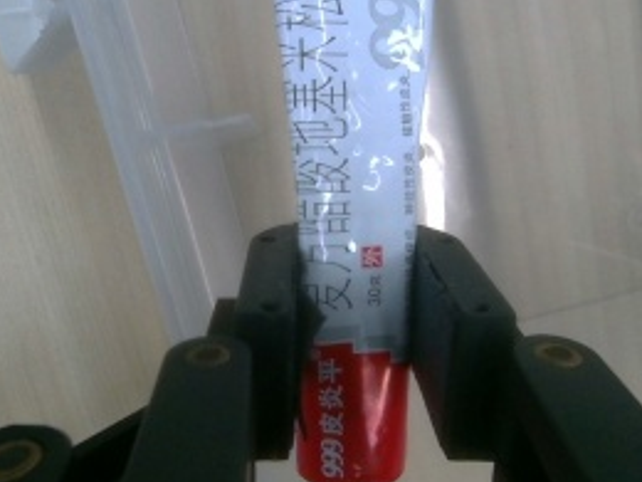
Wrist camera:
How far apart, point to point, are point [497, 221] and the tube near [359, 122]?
13 centimeters
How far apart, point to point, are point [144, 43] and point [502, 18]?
13 centimeters
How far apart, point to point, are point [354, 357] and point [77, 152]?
14 centimeters
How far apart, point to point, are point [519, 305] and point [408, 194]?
14 centimeters
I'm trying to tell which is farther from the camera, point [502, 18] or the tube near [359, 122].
point [502, 18]
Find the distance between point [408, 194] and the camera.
9 centimeters
